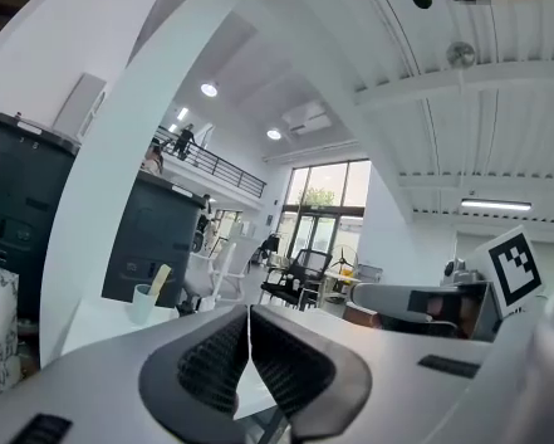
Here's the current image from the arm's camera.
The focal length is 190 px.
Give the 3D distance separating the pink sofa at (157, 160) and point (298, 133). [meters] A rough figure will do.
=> This photo doesn't show any pink sofa.
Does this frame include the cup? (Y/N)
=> Y.
